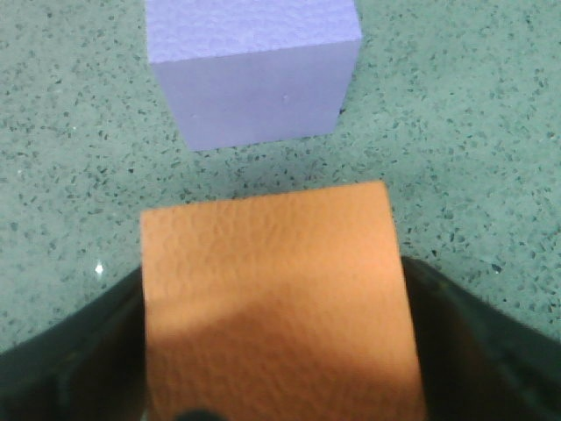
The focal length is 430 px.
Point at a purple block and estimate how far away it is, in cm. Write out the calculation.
Location: (250, 70)
Edge pixels: (155, 74), (351, 74)
Size in pixels = 351 - 155 = 196 px
Actual size ≈ 5.9 cm
Depth = focal length · actual size / size in pixels = 430 · 5.9 / 196 = 12.9 cm
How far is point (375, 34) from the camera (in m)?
0.19
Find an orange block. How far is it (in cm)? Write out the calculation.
Location: (279, 316)
Edge pixels: (146, 314), (407, 301)
Size in pixels = √((407 - 146)² + (314 - 301)²) = 261 px
Actual size ≈ 5.5 cm
Depth = focal length · actual size / size in pixels = 430 · 5.5 / 261 = 9.1 cm
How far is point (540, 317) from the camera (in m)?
0.15
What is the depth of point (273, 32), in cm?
12.1
